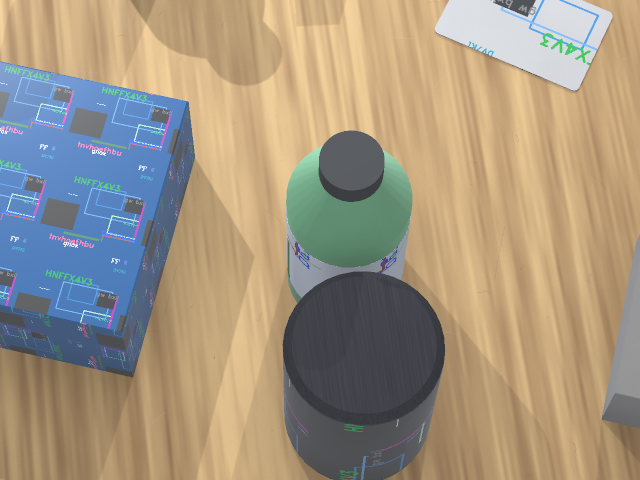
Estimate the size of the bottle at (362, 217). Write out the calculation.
True span ≈ 5.9 cm
Edge pixels: (286, 217), (410, 217)
Apparent span = 410 − 286 = 124 px
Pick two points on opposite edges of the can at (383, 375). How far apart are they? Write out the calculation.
True span ≈ 7.1 cm
Edge pixels: (283, 375), (440, 375)
Apparent span = 440 − 283 = 157 px
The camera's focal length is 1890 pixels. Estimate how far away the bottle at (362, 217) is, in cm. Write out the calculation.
Depth = focal length × true span ÷ apparent span = 1890 × 5.9 ÷ 124 = 89.9 cm
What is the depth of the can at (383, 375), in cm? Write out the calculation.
Depth = focal length × true span ÷ apparent span = 1890 × 7.1 ÷ 157 = 85.5 cm
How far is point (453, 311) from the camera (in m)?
0.979
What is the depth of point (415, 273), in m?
0.987
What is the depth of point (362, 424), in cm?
84.5
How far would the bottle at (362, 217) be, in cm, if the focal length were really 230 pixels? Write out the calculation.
Depth = focal length × true span ÷ apparent span = 230 × 5.9 ÷ 124 = 10.9 cm
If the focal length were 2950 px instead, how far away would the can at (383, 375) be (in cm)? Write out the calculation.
Depth = focal length × true span ÷ apparent span = 2950 × 7.1 ÷ 157 = 133.4 cm
